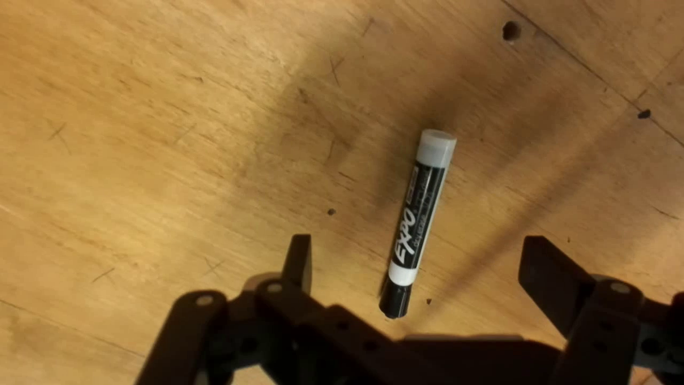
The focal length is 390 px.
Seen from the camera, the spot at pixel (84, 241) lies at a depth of 235 mm.
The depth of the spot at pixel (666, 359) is 112 mm.
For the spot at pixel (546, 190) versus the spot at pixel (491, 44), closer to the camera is the spot at pixel (491, 44).
